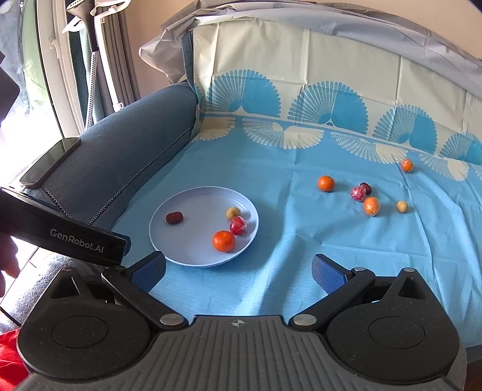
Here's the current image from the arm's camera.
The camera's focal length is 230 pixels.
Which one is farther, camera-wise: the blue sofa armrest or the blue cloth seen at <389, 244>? blue sofa armrest
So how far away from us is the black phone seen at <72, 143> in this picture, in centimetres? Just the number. 37.4
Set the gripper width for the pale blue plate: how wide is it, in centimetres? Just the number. 19.8
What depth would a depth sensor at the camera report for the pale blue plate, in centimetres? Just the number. 38.2
